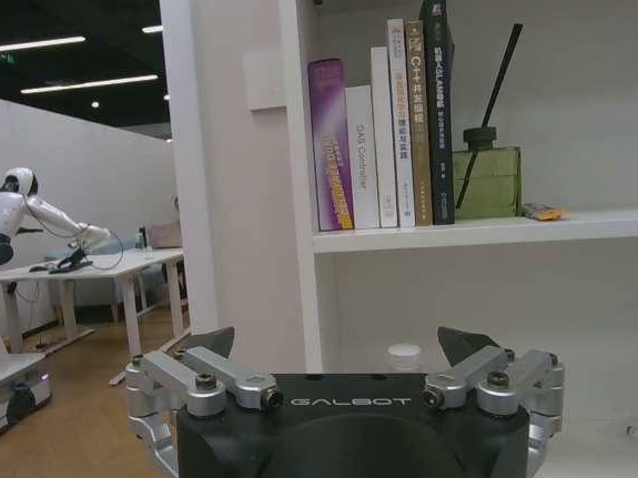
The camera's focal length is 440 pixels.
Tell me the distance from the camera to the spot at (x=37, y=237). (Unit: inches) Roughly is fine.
144 in
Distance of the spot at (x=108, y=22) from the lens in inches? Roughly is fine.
179 in
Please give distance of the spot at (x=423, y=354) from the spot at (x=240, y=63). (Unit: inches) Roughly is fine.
22 in
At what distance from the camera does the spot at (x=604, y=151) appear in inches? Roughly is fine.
26 in
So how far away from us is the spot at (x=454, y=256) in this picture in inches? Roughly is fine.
28 in
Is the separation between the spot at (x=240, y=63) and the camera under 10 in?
No
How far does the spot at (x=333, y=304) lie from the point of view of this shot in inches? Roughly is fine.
26 in
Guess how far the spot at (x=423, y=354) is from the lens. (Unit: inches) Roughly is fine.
28 in
